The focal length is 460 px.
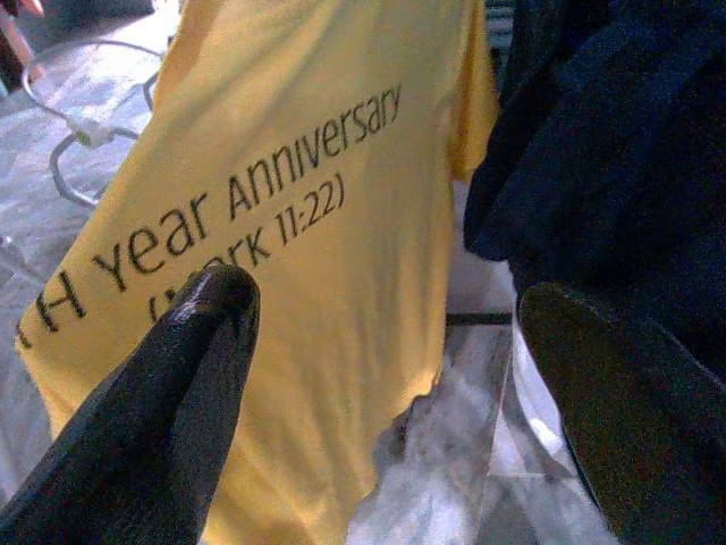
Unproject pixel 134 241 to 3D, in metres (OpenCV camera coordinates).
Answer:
(-0.103, -0.013, 0.201)

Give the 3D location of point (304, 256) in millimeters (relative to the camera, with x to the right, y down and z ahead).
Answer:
(-40, -9, 295)

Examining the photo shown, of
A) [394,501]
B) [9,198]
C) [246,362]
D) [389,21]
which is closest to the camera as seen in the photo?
[246,362]

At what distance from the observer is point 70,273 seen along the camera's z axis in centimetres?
18.4

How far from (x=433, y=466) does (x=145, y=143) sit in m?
0.716

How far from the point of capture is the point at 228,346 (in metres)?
0.079

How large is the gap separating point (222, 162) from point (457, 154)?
282 millimetres

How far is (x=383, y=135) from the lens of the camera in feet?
1.015

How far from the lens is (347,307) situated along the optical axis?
35.5 centimetres

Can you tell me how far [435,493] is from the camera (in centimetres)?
73.5

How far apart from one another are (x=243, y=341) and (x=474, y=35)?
34.6cm

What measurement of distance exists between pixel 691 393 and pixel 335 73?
22.2 centimetres

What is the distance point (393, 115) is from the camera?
0.310 metres

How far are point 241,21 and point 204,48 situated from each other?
19mm

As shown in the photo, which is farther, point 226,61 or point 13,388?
point 13,388

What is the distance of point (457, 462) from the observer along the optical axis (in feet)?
2.517

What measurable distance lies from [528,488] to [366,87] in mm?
702

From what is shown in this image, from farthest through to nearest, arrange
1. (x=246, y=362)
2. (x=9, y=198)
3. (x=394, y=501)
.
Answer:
(x=9, y=198) > (x=394, y=501) > (x=246, y=362)

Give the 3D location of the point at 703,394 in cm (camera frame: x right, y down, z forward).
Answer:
(4.6, 1.7, 6.2)

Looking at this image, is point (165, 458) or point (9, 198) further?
point (9, 198)

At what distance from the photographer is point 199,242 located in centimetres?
22.8

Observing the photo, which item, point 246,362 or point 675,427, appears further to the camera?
point 246,362

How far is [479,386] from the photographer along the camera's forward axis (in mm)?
860
